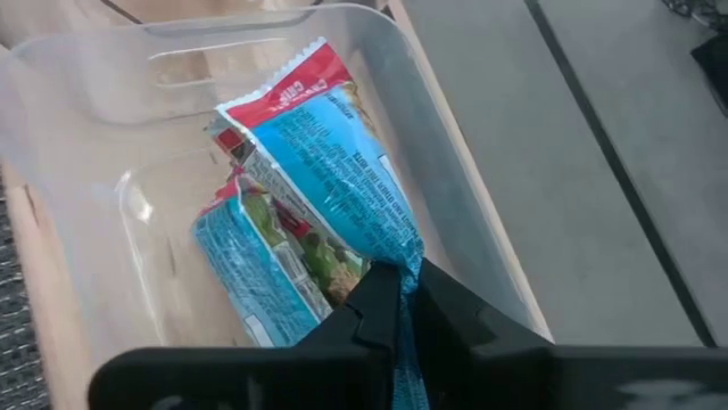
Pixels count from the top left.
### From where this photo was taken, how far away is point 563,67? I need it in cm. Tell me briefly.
Point 563,67 lies at roughly 163.1 cm from the camera.

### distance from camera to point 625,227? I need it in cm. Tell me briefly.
Measured from the camera, point 625,227 is 147.5 cm away.

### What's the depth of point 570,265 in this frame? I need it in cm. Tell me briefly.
The depth of point 570,265 is 133.9 cm.

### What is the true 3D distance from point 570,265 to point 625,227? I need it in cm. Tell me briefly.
The distance from point 570,265 to point 625,227 is 35.3 cm.

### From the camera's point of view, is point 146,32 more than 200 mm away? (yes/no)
no

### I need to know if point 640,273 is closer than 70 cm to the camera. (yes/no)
no

